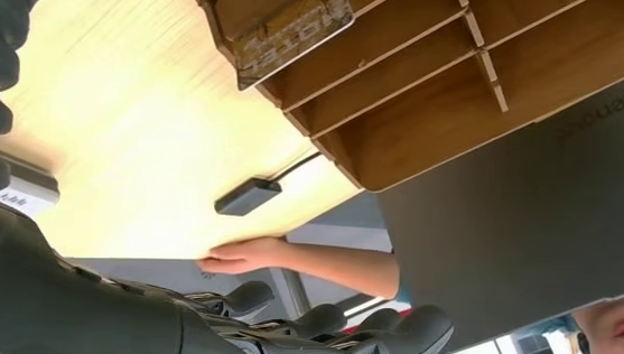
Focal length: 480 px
Let me know the depth of the spot at 187,39.
Answer: About 0.331 m.
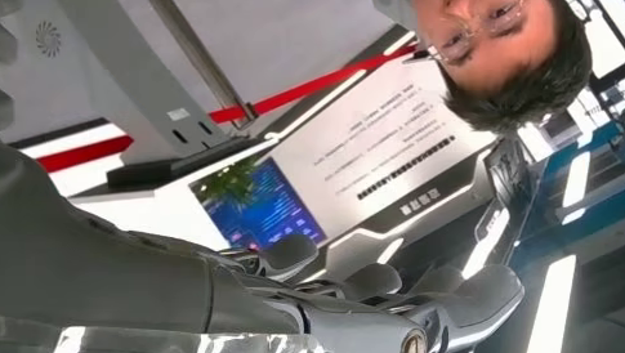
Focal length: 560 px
Let me know the depth of the spot at 71,59.
Answer: About 1.533 m.
